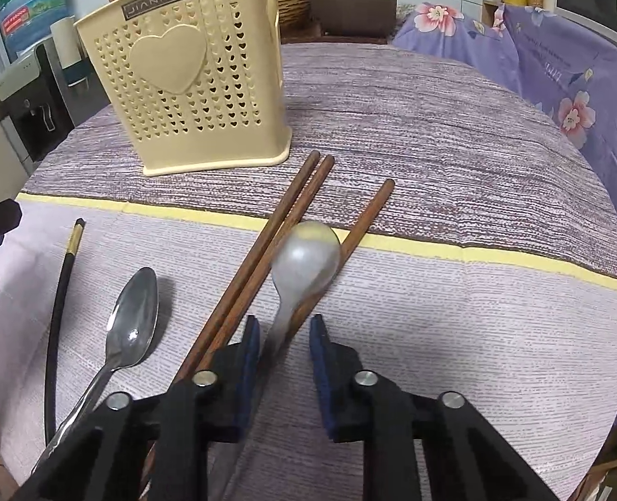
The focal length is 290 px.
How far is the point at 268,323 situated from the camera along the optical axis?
5.25 inches

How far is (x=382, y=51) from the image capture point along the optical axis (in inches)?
17.28

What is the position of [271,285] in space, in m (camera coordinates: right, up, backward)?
(-0.019, -0.018, -0.147)

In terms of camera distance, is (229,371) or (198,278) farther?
(198,278)

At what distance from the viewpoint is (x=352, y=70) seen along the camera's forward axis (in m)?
0.362

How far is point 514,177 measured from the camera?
0.190 metres

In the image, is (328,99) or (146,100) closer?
(146,100)

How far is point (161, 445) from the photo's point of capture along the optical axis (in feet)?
0.157

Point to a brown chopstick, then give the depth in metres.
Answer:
[366,220], 0.167 metres

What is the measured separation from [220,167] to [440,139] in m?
0.192

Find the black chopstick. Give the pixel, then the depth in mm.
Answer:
(60, 295), 141 mm

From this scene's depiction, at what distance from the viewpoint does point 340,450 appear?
0.309ft

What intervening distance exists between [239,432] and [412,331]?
0.297ft

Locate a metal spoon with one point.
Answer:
[133,319]

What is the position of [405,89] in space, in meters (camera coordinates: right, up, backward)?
(0.126, 0.201, -0.309)

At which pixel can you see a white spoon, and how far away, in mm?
[307,258], 132 mm

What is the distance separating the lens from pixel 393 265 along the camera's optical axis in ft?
0.491

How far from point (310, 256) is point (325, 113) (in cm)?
19.4

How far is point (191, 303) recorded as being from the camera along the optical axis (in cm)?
14.2

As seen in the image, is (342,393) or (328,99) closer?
(342,393)

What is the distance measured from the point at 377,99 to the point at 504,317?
0.260m
